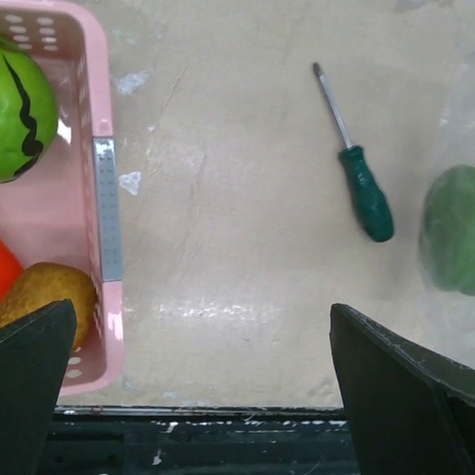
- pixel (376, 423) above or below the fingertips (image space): Below.
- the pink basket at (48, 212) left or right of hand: Left.
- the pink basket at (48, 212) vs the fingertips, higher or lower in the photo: Higher.
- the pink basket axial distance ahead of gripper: 5.2in.
